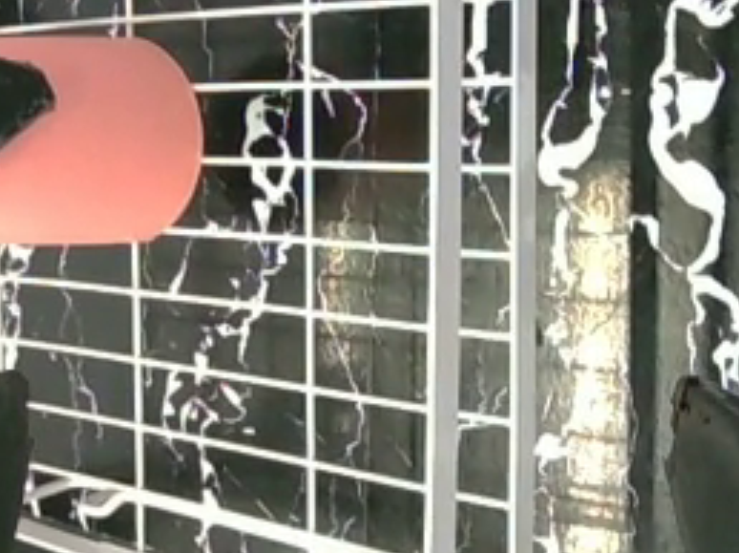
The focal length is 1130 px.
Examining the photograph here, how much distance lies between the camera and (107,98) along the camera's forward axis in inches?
15.07

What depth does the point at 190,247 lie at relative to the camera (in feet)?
1.57

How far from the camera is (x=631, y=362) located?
377 mm

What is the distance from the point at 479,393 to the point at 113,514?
20.4 cm

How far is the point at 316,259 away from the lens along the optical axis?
1.454 ft

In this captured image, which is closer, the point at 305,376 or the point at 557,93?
the point at 557,93

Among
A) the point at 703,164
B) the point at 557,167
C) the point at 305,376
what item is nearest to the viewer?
the point at 703,164

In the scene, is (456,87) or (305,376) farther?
(305,376)

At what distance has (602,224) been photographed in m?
0.38

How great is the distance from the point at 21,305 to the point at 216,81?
0.16 meters

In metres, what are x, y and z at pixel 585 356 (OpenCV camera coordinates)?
(0.074, 0.027, 0.386)

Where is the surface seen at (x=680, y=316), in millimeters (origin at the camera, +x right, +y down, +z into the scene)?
(101, 13, 366)

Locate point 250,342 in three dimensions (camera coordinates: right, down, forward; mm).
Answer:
(-49, 27, 466)

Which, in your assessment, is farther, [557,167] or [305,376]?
[305,376]

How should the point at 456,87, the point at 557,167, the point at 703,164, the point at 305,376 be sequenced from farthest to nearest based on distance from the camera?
the point at 305,376
the point at 557,167
the point at 703,164
the point at 456,87

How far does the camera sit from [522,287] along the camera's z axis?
0.34 meters

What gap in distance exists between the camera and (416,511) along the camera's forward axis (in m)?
0.43

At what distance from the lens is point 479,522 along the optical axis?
1.353ft

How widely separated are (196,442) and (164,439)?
19 millimetres

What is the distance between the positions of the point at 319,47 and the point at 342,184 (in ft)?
0.18

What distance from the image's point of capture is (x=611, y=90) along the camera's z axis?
0.37 m

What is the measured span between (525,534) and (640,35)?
163mm

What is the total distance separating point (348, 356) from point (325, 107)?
0.10 m
